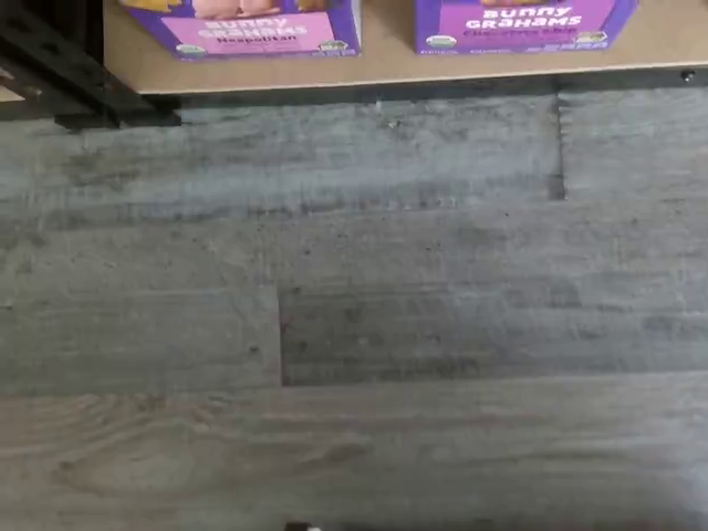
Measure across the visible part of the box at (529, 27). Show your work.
Actual span ≈ 13.7 cm
Opposite edges: (417, 27), (623, 27)
Apparent span = 623 − 417 = 206 px
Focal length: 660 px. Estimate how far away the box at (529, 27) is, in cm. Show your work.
Depth = focal length × actual span ÷ apparent span = 660 × 13.7 ÷ 206 = 43.9 cm
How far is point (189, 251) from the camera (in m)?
0.574
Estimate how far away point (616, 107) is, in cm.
54.9
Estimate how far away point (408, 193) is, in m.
0.559
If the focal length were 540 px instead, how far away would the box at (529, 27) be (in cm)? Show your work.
Depth = focal length × actual span ÷ apparent span = 540 × 13.7 ÷ 206 = 35.9 cm
